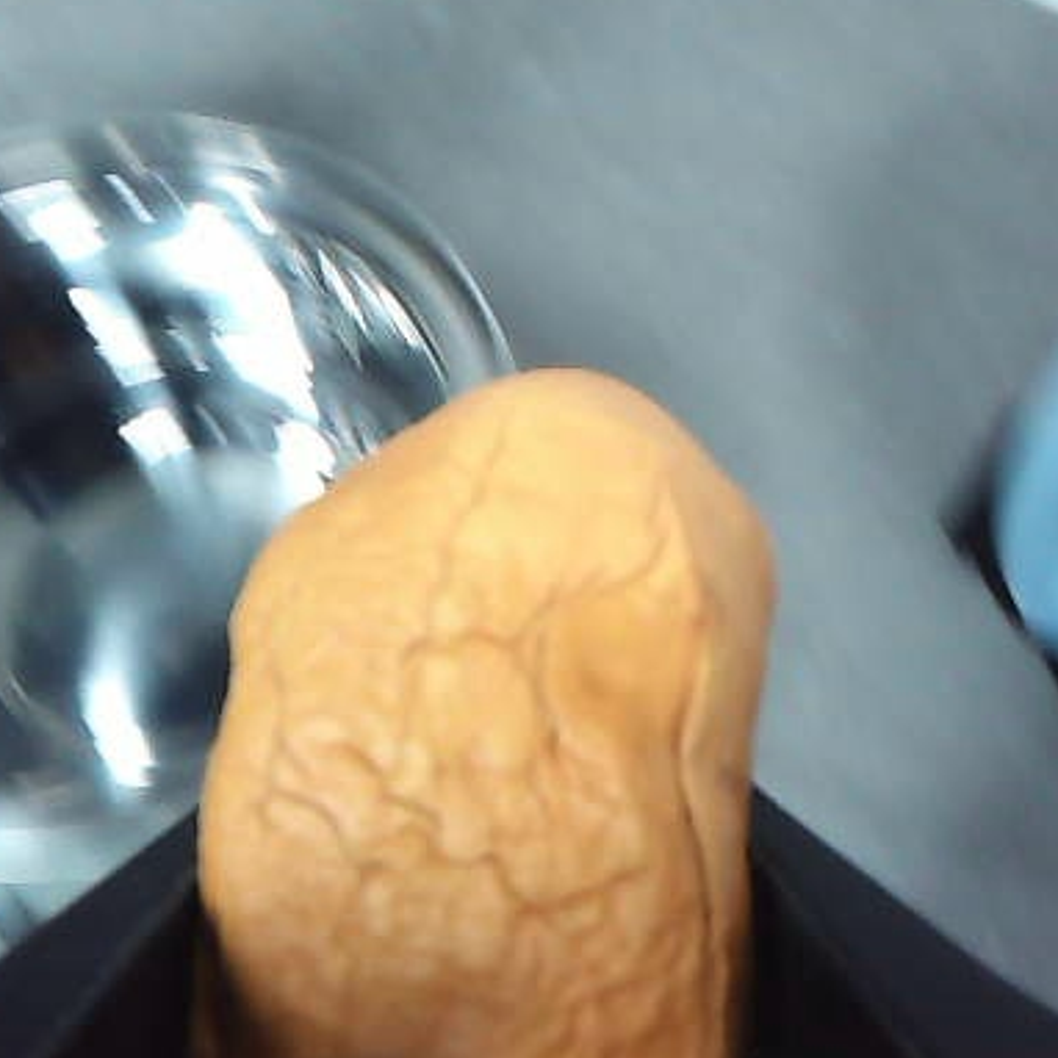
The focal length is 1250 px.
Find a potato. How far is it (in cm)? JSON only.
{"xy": [469, 967], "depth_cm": 9.1}
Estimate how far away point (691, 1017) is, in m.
0.094
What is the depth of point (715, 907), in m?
0.098
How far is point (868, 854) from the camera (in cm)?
42.1
